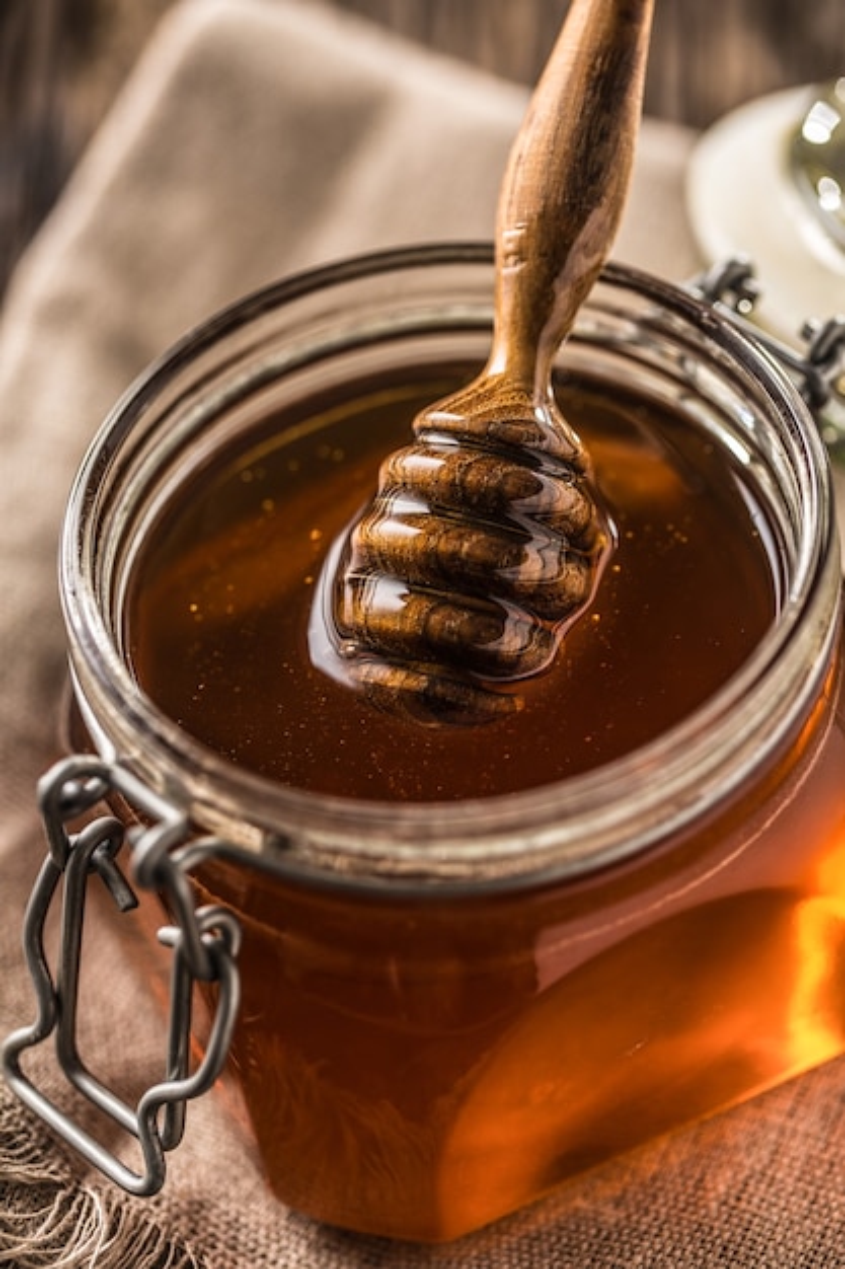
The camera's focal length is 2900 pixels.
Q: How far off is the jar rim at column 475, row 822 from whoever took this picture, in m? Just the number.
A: 0.353
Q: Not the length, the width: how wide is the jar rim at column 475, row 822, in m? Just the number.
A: 0.095
